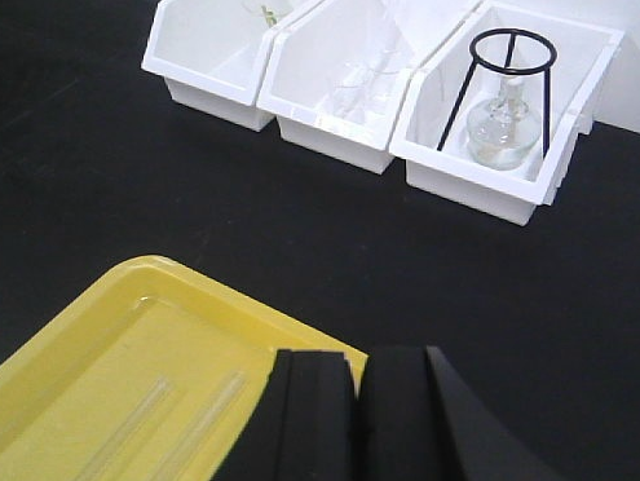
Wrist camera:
Depth estimate for pixel 204,188, please. Measure in centimeters. A rough figure will do. Don't use digits.
=> sixty-seven centimetres
Between pixel 373,334 and pixel 389,431, how far is it? Measure in centimeters. A rough figure will do. Don't use digits.
=> forty-four centimetres
Checking: how far is pixel 294,303 from pixel 204,188? Measure in centimeters. A rough figure will do. Don't use digits.
=> eighteen centimetres
Depth check: which is nearer the camera, pixel 607,467 or pixel 294,303?
=> pixel 607,467
Length of the straight line joining pixel 400,326 and pixel 607,467? Measure in centimeters. A rough figure will do. Don't use digits.
=> eighteen centimetres
Distance of pixel 83,383 from camera < 110 centimetres? True or false?
=> true
